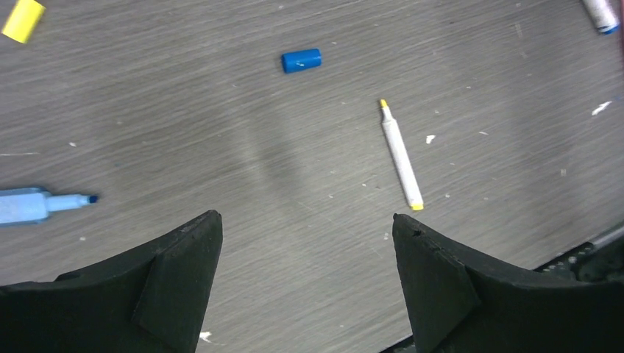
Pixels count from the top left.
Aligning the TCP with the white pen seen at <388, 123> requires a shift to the right.
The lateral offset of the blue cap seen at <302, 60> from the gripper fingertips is 0.2 inches left.
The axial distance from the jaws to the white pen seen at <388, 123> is 5.8 inches.
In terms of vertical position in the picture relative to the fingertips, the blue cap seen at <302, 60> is further up.
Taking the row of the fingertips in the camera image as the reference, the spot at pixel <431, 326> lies below it.
